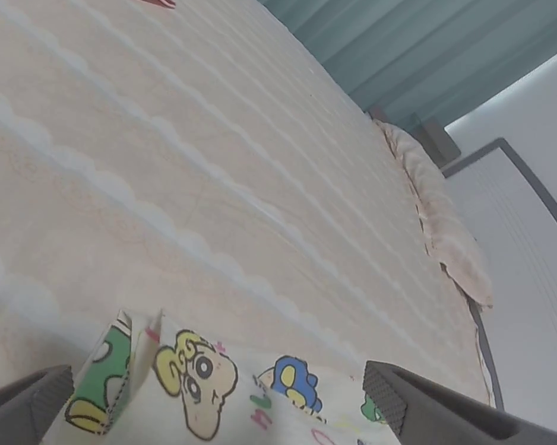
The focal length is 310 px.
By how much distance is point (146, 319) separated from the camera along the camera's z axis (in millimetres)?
129

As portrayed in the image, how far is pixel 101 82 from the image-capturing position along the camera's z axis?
0.594 ft

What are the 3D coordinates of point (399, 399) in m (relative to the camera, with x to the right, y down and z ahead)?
(0.034, 0.047, 0.075)

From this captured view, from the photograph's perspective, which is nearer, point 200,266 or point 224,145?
point 200,266

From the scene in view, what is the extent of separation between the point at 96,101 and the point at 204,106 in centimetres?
11.5

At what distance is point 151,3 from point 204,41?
0.271ft

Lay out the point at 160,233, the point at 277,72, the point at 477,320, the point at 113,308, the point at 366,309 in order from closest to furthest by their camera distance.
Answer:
1. the point at 113,308
2. the point at 160,233
3. the point at 366,309
4. the point at 277,72
5. the point at 477,320

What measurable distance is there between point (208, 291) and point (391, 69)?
61.50 inches

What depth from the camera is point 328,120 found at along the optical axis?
620 mm

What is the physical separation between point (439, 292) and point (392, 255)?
0.871 feet

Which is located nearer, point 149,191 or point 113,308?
point 113,308

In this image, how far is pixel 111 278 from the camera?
0.421 ft

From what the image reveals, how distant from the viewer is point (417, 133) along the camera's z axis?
1570 mm

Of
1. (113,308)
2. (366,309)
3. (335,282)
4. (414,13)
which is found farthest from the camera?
(414,13)

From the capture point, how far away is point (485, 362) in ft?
2.817

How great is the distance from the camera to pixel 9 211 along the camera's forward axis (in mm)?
101

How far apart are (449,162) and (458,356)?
110.2 cm

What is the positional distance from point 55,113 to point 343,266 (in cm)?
29.4

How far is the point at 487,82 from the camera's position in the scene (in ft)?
4.618

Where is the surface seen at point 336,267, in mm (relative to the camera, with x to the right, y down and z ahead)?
(60, 45, 316)

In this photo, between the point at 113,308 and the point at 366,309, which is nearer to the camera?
the point at 113,308

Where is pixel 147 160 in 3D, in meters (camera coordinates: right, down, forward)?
(-0.083, -0.040, 0.183)

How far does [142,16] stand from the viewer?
26.9cm
